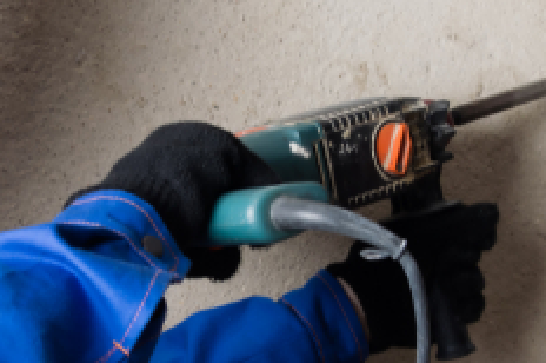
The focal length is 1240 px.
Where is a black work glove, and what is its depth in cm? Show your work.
Position in the image: (189, 187)
Edge pixels: (144, 140), (241, 258)
Span in pixels = √((241 − 144)² + (258 − 140)²) = 153 px
Physical span ≈ 8.5 cm
Distance from the camera = focal length × physical span ÷ span in pixels = 1240 × 8.5 ÷ 153 = 68.9 cm
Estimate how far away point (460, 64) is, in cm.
84.8
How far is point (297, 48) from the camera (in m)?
0.87
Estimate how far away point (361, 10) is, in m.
0.86
